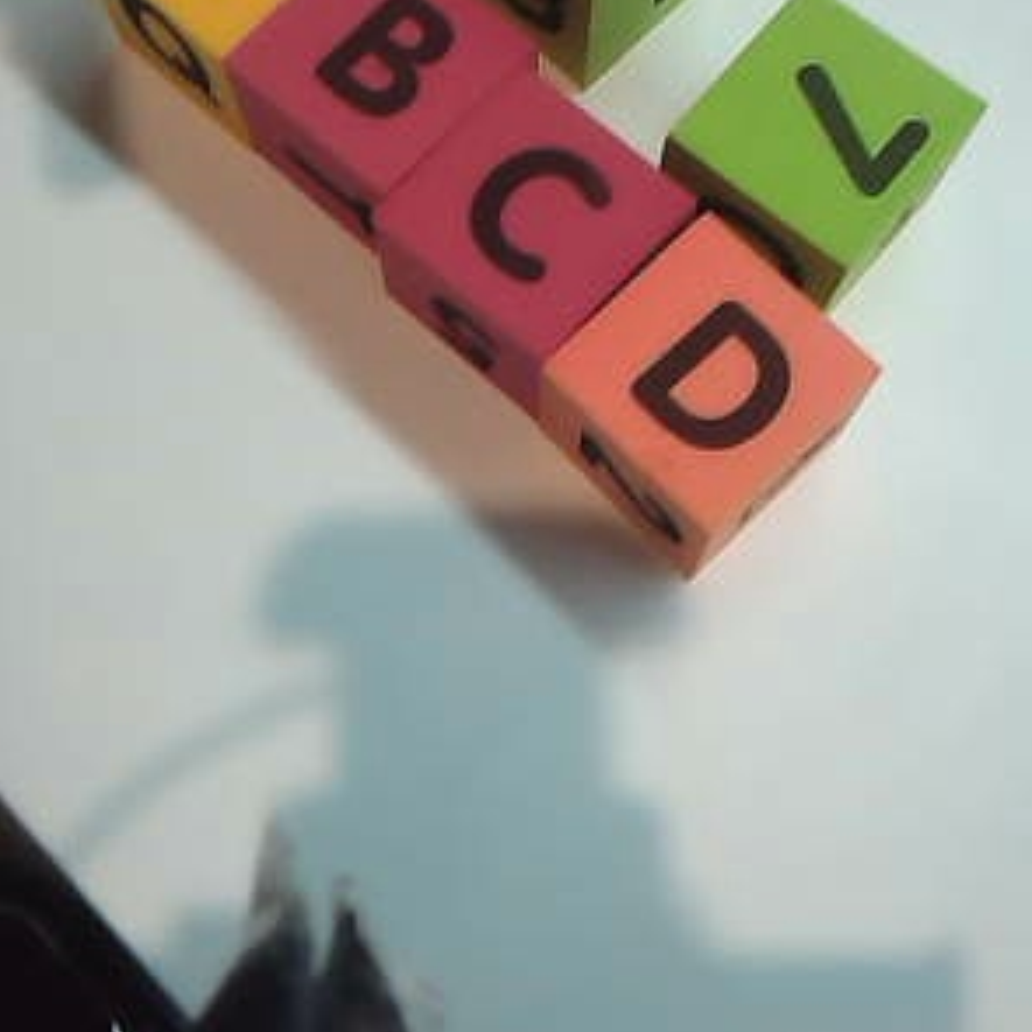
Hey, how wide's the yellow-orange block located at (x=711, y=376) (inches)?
2.3 inches
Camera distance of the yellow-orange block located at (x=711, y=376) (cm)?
32.8 centimetres
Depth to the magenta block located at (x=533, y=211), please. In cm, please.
34.2 centimetres
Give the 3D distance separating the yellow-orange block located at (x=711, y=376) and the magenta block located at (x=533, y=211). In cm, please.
5.2 centimetres
